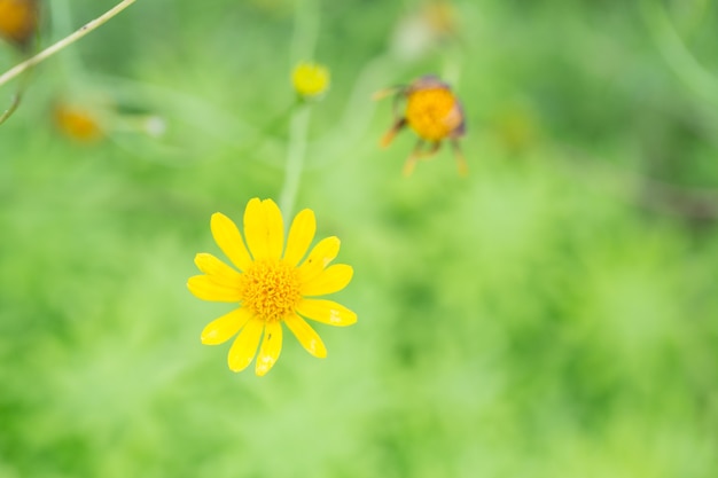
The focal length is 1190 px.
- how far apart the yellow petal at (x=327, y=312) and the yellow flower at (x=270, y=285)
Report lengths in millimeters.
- 8 millimetres
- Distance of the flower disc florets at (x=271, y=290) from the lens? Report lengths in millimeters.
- 151 millimetres
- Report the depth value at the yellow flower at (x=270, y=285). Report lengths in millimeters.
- 151 millimetres
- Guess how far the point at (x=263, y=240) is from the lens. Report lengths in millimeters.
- 148 millimetres
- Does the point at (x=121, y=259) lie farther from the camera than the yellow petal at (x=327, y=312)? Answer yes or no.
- yes
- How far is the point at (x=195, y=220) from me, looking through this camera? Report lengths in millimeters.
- 223 millimetres
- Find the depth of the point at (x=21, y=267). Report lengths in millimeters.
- 207 millimetres
